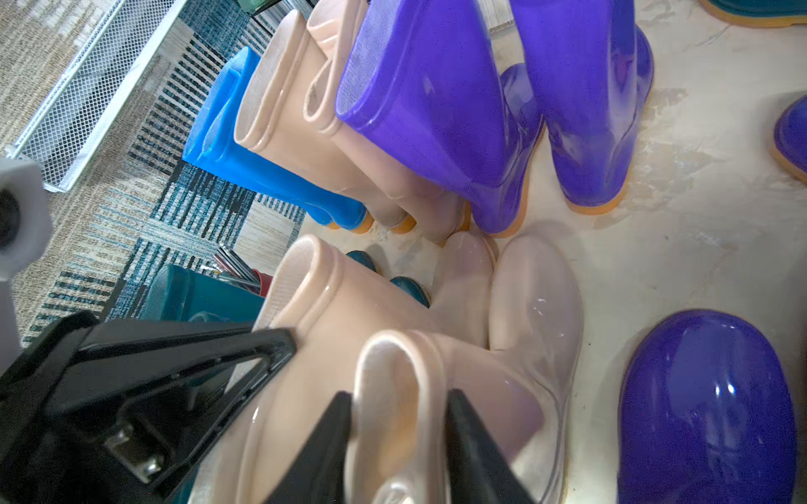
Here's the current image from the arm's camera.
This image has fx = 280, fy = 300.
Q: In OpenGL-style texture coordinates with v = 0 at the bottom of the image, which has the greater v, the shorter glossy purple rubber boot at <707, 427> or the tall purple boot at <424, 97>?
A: the tall purple boot
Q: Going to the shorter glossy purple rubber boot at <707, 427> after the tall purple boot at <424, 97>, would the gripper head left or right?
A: right
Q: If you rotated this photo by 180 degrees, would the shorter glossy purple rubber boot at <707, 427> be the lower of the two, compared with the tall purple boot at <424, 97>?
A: no
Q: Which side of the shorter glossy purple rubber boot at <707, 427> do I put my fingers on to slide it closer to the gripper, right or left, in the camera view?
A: right
